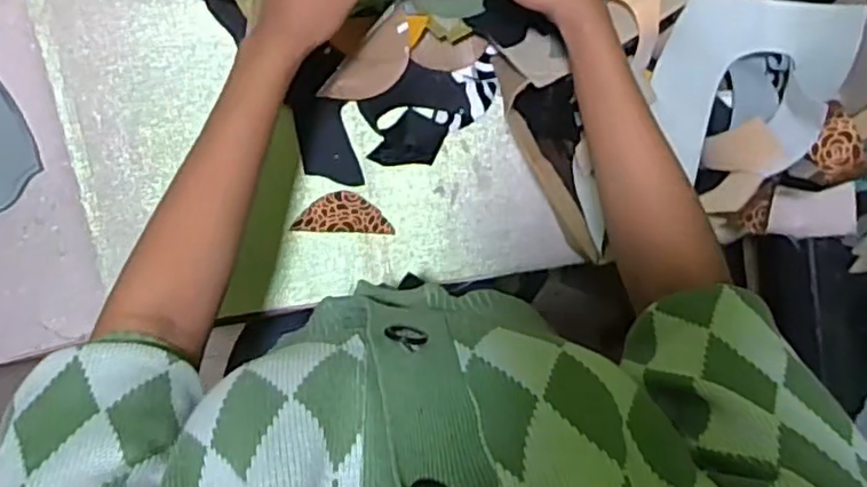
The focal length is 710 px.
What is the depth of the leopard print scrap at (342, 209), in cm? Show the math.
Opposite edges: (290, 225), (394, 228)
Actual span ≈ 10.3 cm
Span in pixels = √((394 − 290)² + (228 − 225)²) = 104 px
Distance from the camera = focal length × actual span / span in pixels = 710 × 10.3 / 104 = 70.3 cm
